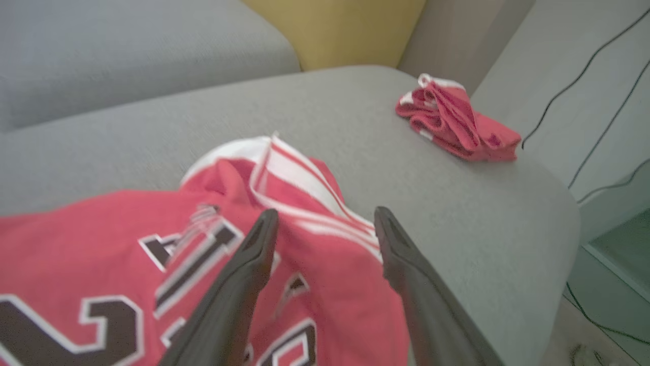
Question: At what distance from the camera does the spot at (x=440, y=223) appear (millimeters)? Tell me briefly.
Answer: Looking through the camera, the spot at (x=440, y=223) is about 263 millimeters away.

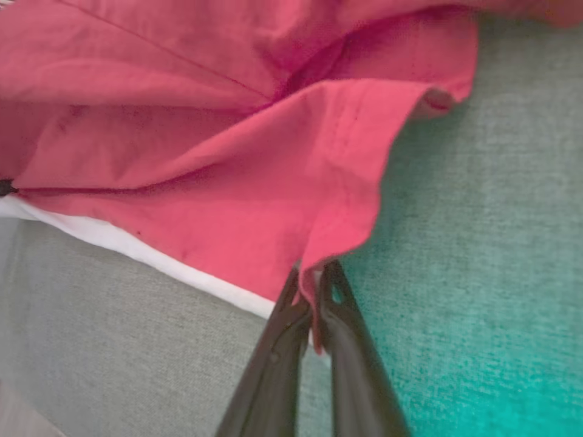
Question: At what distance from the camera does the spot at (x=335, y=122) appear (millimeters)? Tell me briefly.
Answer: Looking through the camera, the spot at (x=335, y=122) is about 86 millimeters away.

